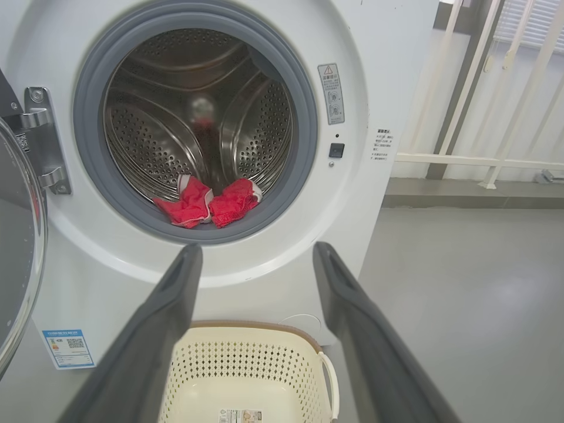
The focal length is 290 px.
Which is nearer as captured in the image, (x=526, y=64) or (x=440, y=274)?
(x=440, y=274)

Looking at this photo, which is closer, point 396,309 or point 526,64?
point 396,309

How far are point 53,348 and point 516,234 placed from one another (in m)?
1.656

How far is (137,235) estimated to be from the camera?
1.410 ft

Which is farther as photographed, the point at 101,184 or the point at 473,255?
the point at 473,255

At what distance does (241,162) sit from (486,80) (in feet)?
4.621

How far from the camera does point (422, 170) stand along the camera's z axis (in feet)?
5.470

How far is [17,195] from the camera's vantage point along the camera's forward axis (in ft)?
0.706

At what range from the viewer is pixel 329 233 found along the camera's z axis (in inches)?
19.42

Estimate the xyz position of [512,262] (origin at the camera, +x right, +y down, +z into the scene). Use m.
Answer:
(0.839, 0.187, 1.094)

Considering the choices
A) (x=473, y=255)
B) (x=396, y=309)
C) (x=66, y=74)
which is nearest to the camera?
(x=66, y=74)

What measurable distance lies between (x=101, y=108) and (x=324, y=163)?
1.057 feet

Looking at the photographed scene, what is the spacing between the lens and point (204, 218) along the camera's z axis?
478mm

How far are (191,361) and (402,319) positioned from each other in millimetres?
543

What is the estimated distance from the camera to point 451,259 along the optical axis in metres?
1.071

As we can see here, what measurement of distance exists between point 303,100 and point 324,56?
0.200 feet

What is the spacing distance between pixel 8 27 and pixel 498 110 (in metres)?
1.903

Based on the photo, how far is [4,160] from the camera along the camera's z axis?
0.650 ft

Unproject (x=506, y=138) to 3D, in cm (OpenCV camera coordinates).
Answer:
(117.8, -38.1, 155.8)

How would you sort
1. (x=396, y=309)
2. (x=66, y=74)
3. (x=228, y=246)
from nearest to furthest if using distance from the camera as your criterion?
(x=66, y=74)
(x=228, y=246)
(x=396, y=309)

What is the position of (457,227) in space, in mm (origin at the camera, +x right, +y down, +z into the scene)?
(758, 71, 1300)

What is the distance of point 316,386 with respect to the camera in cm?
48.5

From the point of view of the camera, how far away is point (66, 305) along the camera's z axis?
434 mm
